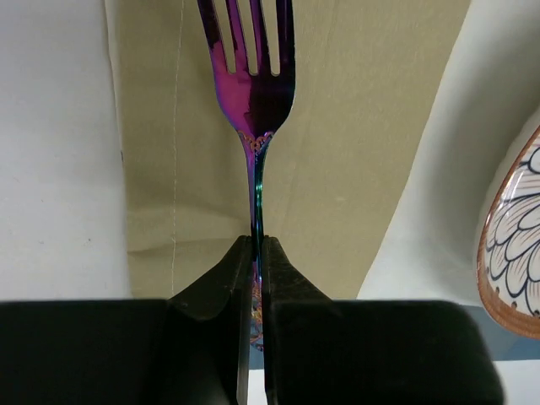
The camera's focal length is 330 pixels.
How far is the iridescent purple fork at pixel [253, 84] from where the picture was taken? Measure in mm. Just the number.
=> 105
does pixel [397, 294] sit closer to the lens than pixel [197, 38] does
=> No.
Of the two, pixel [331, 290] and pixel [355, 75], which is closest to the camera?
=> pixel [355, 75]
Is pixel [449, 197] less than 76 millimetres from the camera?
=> No.
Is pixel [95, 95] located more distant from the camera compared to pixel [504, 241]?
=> No.
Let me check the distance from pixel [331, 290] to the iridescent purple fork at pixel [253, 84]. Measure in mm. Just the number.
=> 134
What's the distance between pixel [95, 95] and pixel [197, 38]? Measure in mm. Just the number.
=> 45
